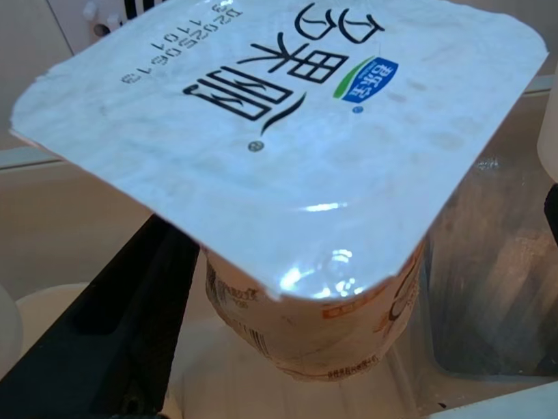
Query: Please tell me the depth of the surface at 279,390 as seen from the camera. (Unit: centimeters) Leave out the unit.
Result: 22.8
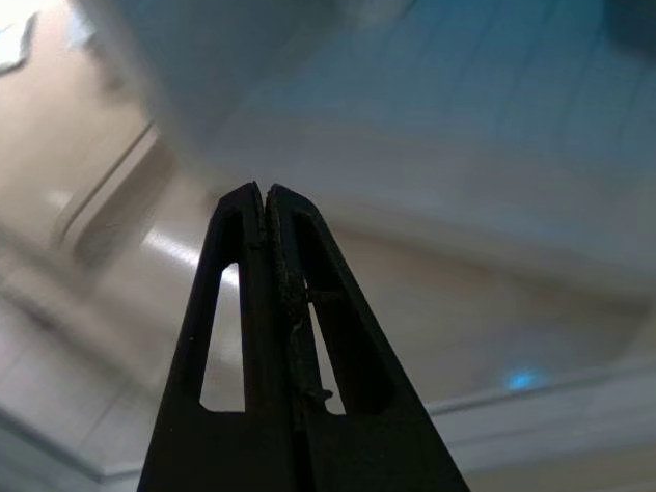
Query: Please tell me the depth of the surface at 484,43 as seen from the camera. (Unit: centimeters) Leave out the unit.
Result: 43.2
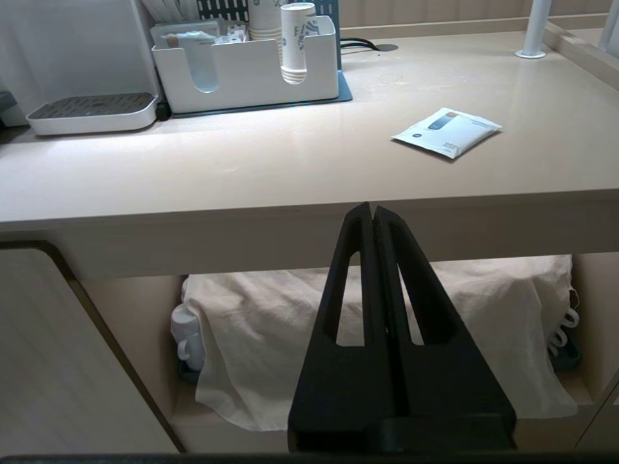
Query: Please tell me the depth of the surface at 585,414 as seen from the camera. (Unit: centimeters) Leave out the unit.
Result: 76.5
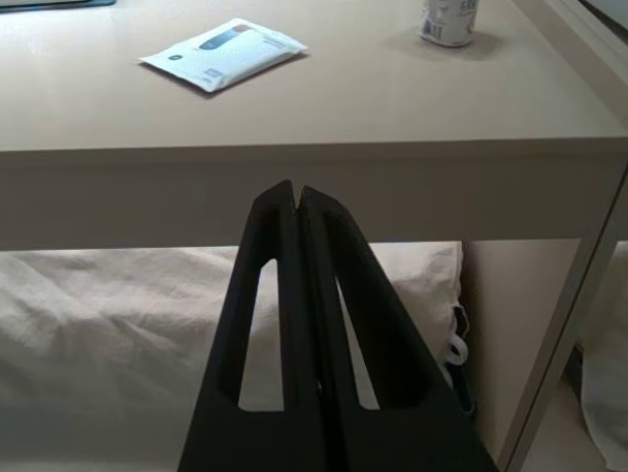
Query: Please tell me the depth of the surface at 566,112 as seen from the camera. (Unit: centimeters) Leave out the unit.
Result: 54.8
